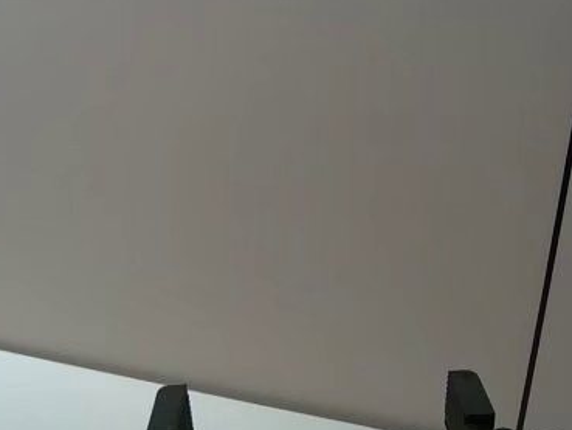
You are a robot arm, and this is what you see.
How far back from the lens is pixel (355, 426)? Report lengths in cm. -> In camera coordinates, pixel (355, 426) has a depth of 46 cm.
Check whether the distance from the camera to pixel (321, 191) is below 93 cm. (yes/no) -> Yes
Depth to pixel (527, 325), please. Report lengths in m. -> Along the camera's viewing axis, pixel (527, 325) is 0.43 m out.
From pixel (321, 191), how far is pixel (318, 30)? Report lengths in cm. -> The real-world distance between pixel (321, 191) and pixel (318, 30) is approximately 11 cm.
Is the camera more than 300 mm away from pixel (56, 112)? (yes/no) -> Yes
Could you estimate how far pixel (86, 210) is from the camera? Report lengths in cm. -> Pixel (86, 210) appears at a camera distance of 51 cm.
